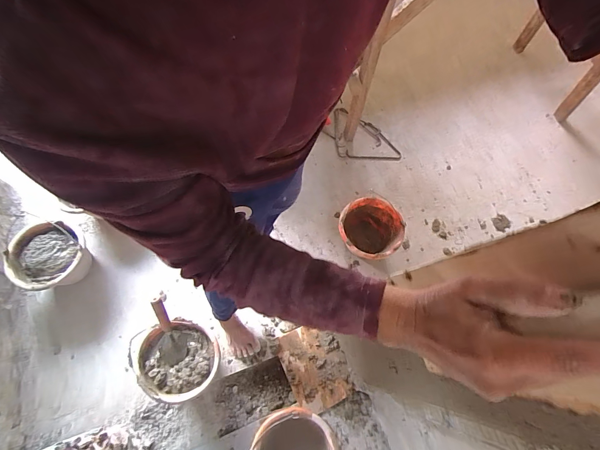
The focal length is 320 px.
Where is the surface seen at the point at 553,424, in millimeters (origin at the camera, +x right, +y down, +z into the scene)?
(230, 182, 287)

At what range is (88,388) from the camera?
105.7cm

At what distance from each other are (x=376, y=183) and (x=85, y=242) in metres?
1.214

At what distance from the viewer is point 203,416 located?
1053mm

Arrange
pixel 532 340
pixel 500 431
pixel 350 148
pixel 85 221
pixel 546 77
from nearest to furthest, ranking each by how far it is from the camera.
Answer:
1. pixel 532 340
2. pixel 500 431
3. pixel 85 221
4. pixel 350 148
5. pixel 546 77

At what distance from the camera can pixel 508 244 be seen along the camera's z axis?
0.265 metres

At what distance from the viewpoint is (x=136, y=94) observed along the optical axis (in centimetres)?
20.0

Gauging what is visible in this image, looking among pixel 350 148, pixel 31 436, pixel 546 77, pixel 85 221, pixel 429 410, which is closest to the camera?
pixel 429 410

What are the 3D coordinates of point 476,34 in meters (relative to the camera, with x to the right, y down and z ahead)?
(0.969, -1.046, 1.736)

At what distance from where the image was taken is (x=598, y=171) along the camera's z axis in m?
1.476

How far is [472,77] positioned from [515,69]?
0.331 m

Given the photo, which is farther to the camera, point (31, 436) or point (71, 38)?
point (31, 436)

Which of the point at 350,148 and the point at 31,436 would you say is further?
the point at 350,148

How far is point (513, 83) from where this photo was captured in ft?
5.583

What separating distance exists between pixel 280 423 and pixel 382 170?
1082 mm

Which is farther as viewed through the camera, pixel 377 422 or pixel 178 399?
pixel 377 422

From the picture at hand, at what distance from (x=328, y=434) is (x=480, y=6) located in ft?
7.408

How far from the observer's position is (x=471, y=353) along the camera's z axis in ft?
0.698

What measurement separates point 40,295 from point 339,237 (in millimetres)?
1161

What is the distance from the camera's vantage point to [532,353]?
7.50 inches

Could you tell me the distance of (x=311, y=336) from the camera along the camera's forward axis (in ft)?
3.815

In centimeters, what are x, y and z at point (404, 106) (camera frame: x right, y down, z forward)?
(53.6, -60.3, 161.2)

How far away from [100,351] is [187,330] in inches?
14.54
